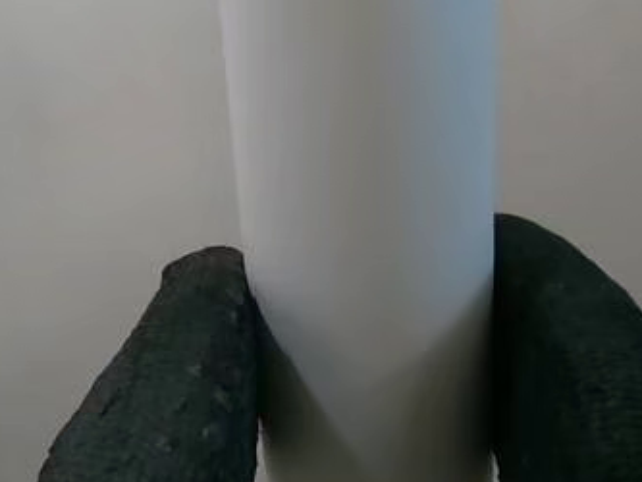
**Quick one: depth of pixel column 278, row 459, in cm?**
8.8

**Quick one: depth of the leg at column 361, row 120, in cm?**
7.1

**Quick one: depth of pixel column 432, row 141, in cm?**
7.3

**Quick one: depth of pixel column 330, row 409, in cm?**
8.2

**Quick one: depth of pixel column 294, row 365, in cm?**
8.1

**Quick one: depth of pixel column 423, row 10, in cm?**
6.9

